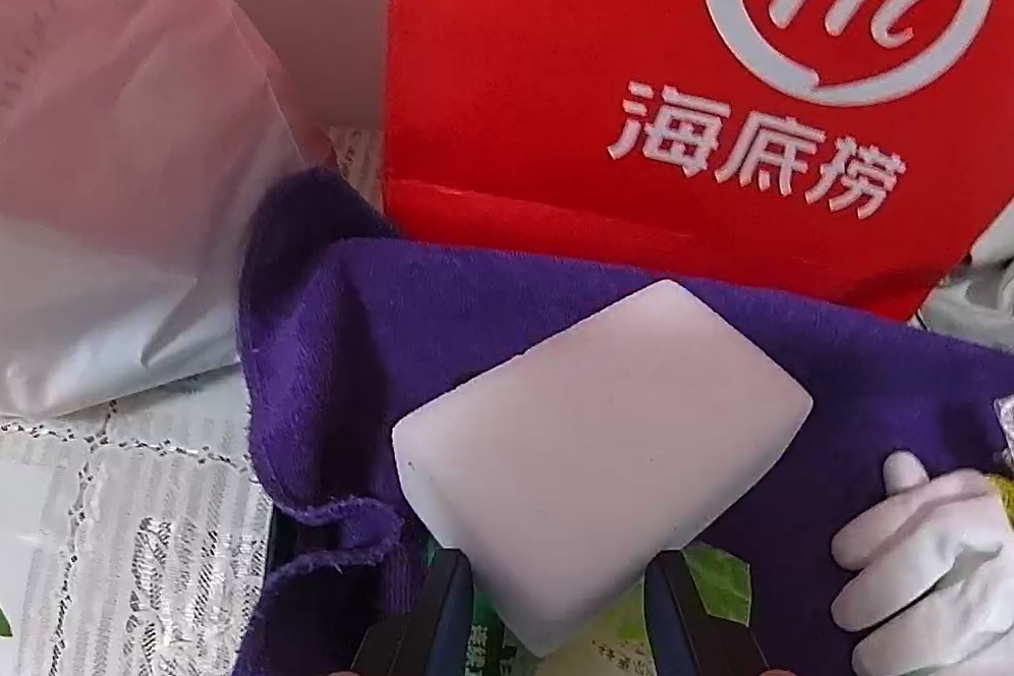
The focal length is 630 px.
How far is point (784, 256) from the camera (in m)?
0.207
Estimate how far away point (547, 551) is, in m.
0.103
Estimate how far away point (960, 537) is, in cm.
16.4
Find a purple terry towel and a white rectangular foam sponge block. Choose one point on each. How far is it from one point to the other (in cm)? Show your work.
Purple terry towel: at (359, 324), depth ~ 18.5 cm
White rectangular foam sponge block: at (585, 457), depth ~ 11.3 cm
Difference across the image ~ 7.4 cm
Depth difference = 18.5 - 11.3 = 7.2 cm
Total distance = sqrt(difference across the image**2 + depth difference**2) = sqrt(7.4**2 + 7.2**2) = 10.3 cm
